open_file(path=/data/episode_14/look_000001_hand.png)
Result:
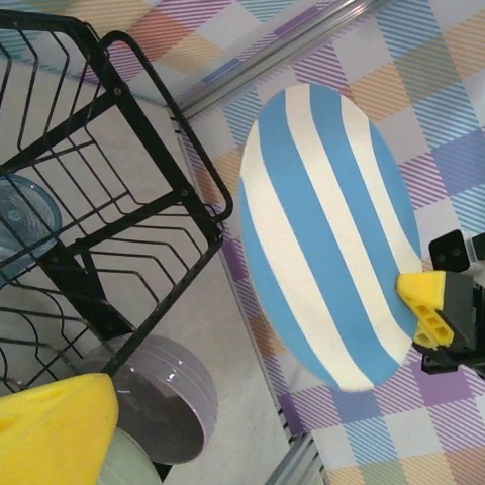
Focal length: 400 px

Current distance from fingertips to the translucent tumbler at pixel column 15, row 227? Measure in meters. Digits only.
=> 0.292
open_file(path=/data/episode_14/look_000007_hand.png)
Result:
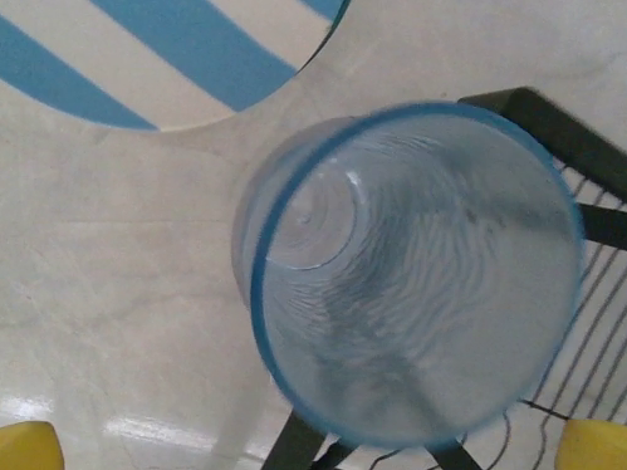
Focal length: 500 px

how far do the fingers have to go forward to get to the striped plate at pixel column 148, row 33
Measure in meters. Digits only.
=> 0.183
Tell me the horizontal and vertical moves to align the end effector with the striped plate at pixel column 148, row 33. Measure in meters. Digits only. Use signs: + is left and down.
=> [+0.073, -0.067]
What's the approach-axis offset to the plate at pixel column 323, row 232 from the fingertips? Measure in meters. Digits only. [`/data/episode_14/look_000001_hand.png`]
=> 0.153
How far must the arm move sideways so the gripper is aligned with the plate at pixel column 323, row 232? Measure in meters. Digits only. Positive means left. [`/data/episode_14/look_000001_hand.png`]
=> -0.013
